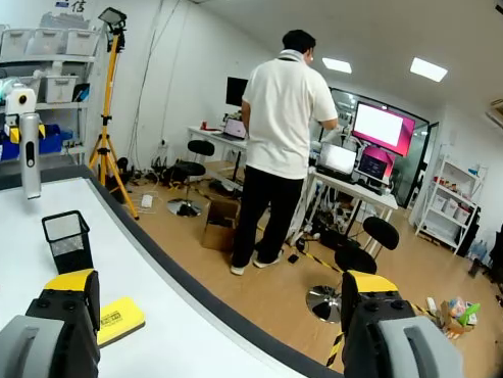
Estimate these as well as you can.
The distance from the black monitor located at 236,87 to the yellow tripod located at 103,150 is 1.68 m.
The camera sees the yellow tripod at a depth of 1.68 m.
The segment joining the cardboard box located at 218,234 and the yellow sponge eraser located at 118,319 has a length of 1.43 m.
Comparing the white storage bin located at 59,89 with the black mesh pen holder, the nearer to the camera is the black mesh pen holder.
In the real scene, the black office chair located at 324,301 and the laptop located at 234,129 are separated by 1.94 m, point to point.
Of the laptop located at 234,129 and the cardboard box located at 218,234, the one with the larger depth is the laptop.
